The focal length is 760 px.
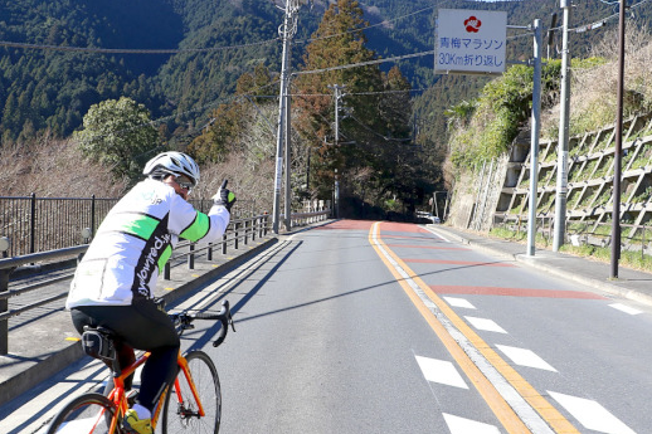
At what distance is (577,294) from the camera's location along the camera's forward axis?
14.3 meters

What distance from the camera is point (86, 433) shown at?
3396 millimetres

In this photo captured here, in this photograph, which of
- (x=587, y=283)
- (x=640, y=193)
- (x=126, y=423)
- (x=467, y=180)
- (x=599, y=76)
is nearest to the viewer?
(x=126, y=423)

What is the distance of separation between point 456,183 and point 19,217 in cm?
5107

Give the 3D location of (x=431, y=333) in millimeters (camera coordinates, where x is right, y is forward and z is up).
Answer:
(1282, 9313, -1431)

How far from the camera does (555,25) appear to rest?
31860 millimetres

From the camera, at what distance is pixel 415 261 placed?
2075 cm

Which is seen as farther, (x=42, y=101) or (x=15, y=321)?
(x=42, y=101)

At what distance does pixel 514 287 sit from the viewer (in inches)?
594

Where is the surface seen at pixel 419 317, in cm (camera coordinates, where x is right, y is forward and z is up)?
(130, 1062, -140)

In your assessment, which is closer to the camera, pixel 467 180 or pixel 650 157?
pixel 650 157

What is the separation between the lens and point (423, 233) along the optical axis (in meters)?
40.7

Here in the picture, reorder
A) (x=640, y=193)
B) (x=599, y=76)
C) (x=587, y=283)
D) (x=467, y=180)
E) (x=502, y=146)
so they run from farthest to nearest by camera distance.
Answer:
(x=467, y=180), (x=502, y=146), (x=599, y=76), (x=640, y=193), (x=587, y=283)

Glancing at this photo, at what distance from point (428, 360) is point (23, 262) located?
4025 millimetres

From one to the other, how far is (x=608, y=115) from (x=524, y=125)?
1111 centimetres

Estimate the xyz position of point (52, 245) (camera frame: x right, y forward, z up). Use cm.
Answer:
(-533, 1465, -56)

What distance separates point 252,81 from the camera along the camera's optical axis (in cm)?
7628

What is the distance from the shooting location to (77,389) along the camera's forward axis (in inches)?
244

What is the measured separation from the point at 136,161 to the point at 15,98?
56.5 ft

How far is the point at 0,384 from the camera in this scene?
5655mm

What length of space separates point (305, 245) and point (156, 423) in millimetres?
23039

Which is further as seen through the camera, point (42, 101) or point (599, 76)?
point (42, 101)

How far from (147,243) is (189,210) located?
0.27 meters
